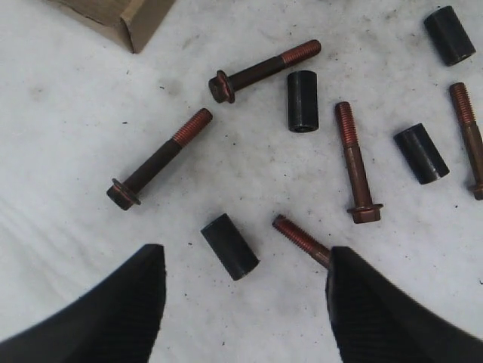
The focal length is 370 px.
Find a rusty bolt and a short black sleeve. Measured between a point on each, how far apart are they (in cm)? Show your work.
Rusty bolt: at (300, 237), depth ≈ 21.1 cm
Short black sleeve: at (229, 246), depth ≈ 20.1 cm
Difference in the image plane ≈ 4.0 cm
Depth difference = 21.1 − 20.1 = 1.0 cm
Distance = √(difference in the image plane² + depth difference²) = √(4.0² + 1.0²) = 4.1 cm
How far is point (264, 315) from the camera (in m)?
0.21
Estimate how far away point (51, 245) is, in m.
0.21
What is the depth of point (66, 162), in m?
0.21
